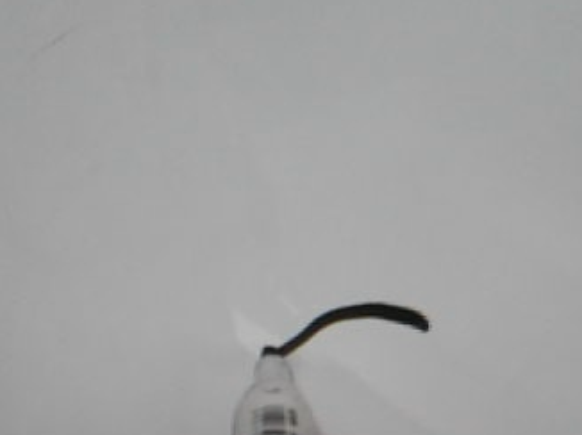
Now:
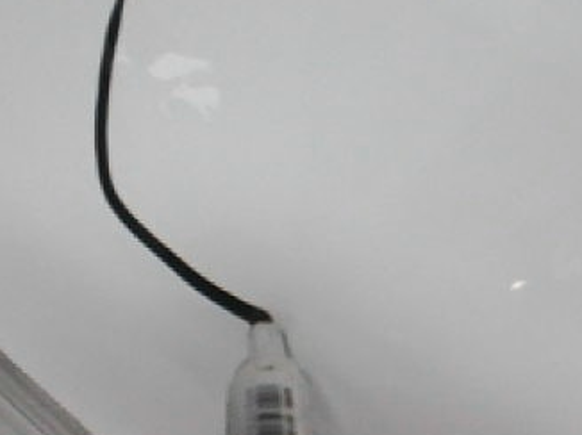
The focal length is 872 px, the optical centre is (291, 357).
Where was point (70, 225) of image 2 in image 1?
out of view
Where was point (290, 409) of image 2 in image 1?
moved
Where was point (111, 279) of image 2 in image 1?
out of view
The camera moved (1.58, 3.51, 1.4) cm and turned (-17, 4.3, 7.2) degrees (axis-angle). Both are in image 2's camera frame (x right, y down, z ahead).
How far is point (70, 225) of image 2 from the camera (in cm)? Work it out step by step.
In image 1: out of view, so can't triangulate
Estimated depth ~ 18.4 cm
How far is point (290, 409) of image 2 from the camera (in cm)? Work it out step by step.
In image 1: it moved, so can't triangulate
Estimated depth ~ 11.5 cm
